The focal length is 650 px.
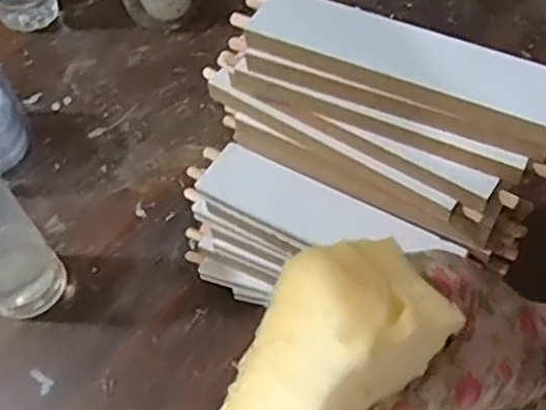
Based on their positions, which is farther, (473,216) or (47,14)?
(47,14)

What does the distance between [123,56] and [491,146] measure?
490mm

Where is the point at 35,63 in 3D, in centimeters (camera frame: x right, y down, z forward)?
(-25.7, -15.5, 74.6)

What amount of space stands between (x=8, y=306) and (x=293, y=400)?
0.418 metres

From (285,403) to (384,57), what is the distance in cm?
21.6

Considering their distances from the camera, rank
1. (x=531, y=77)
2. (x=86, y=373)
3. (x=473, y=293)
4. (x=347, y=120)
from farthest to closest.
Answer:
(x=86, y=373) > (x=347, y=120) > (x=531, y=77) > (x=473, y=293)

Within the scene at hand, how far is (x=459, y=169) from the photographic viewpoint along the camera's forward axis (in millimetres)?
386

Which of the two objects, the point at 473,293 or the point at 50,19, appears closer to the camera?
the point at 473,293

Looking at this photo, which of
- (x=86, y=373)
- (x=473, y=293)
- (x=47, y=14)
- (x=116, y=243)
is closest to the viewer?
(x=473, y=293)

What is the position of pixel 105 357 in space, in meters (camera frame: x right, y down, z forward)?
(-0.135, 0.123, 0.546)

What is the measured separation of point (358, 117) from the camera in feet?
1.332

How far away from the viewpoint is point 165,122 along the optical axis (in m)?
0.688

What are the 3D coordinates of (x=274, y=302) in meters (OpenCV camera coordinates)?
(0.001, 0.035, 0.236)

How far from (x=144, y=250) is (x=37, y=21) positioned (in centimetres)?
34.1

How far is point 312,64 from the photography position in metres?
0.395

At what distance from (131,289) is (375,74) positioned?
310mm

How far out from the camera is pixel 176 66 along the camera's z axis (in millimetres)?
740

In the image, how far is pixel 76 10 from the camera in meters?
0.798

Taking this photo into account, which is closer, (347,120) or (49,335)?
(347,120)

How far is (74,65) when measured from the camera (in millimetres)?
740

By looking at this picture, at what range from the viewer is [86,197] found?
63.6 centimetres

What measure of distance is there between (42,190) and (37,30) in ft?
0.796

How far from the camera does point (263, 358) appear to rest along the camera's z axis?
9.59 inches
